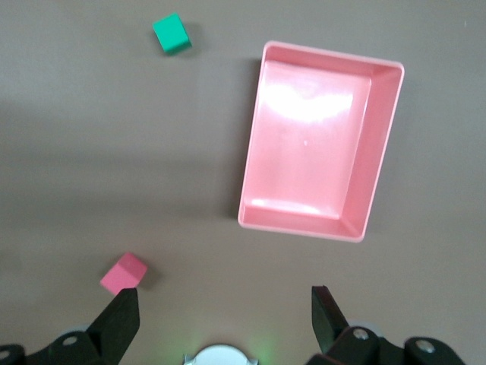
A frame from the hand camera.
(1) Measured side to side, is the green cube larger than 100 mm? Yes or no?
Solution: no
